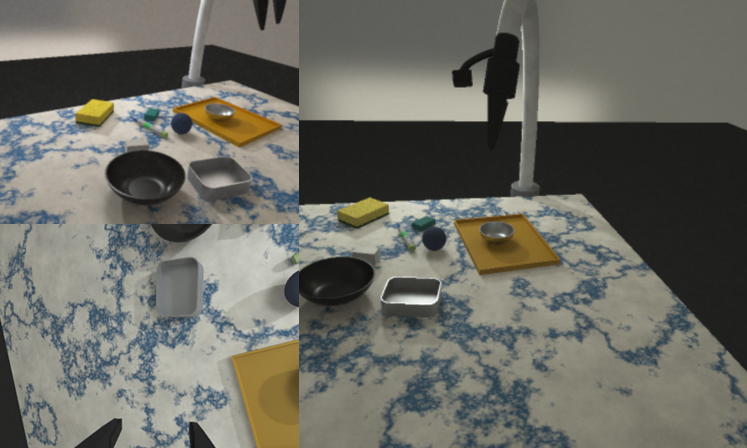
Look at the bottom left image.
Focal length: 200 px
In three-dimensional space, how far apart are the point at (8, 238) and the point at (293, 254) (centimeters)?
Around 80.1 cm, point to point.

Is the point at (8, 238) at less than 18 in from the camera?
No.

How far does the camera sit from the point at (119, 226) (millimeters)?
Estimated at 495 mm.

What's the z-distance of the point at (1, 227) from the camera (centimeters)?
It's roughly 74.3 cm from the lens.

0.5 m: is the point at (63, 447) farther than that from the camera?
Yes.

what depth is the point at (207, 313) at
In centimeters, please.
Maybe 38.7 cm.

